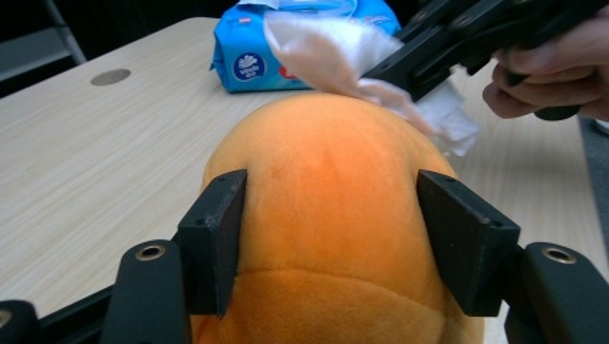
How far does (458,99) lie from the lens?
14.7 centimetres

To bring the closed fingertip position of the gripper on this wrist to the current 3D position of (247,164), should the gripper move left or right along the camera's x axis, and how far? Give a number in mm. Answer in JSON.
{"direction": "left", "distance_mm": 27}

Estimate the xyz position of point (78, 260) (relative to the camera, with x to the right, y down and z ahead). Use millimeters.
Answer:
(-146, 57, 199)

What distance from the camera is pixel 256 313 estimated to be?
79mm

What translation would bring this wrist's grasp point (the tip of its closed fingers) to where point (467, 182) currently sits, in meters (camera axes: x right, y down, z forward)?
(0.110, 0.000, 0.114)

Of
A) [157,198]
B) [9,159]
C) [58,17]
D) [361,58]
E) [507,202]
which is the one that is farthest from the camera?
[58,17]

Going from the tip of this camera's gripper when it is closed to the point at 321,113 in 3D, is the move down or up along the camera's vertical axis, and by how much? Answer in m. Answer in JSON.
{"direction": "up", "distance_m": 0.026}

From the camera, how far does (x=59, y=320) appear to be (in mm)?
60

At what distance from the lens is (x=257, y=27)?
1.027 ft

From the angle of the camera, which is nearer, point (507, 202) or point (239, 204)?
point (239, 204)

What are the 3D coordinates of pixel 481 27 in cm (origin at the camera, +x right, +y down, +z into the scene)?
(7.1, -5.8, 12.4)

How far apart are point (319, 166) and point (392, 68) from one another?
65 mm

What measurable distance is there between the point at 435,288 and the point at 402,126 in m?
0.06

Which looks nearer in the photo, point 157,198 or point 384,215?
point 384,215

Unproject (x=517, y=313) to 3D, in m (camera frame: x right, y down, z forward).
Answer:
(0.046, 0.031, 0.067)

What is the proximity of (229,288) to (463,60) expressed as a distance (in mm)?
129

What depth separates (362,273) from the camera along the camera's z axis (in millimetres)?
78

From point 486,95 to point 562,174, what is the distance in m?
0.09

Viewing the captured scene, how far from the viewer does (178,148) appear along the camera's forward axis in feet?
0.92

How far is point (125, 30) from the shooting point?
60.92 inches

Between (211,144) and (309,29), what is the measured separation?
0.19 meters

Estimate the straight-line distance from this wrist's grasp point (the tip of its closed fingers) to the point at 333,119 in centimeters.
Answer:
2.9

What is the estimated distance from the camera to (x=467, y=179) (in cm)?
22.9

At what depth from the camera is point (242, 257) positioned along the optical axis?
85mm

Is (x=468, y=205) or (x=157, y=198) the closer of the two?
(x=468, y=205)

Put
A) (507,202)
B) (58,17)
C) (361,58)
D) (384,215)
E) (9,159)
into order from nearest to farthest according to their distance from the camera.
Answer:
(384,215)
(361,58)
(507,202)
(9,159)
(58,17)

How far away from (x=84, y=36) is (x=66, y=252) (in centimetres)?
199.3
